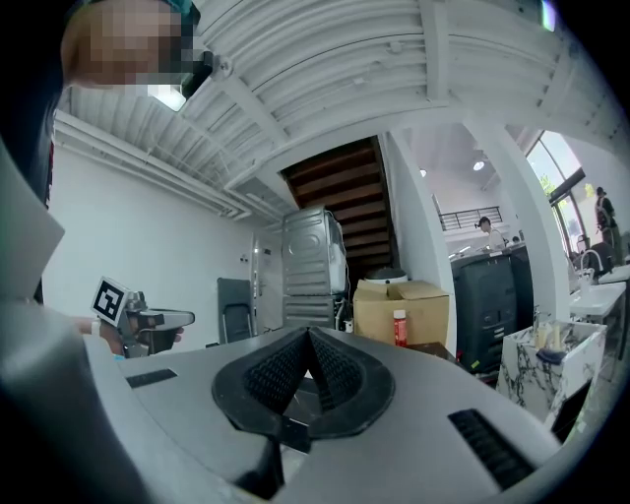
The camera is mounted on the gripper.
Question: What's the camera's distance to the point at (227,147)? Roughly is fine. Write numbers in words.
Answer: Five feet.

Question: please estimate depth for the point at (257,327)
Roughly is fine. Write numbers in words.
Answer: Eight feet.

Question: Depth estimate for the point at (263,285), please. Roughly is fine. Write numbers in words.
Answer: Nine feet.

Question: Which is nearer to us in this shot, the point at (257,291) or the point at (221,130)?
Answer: The point at (221,130).

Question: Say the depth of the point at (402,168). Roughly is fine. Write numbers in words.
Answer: Four feet.

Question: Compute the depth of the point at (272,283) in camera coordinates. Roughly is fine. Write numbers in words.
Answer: Ten feet.

